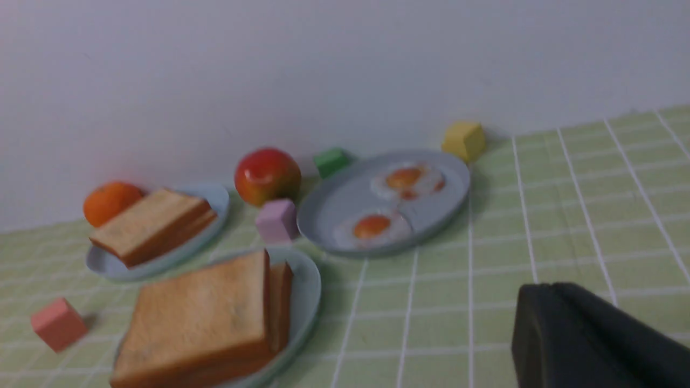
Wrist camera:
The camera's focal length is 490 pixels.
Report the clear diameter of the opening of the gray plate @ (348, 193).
173 millimeters
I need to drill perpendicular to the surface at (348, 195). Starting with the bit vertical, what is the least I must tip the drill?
3°
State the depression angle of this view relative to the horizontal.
28°
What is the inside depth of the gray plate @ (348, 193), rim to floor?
15 millimeters
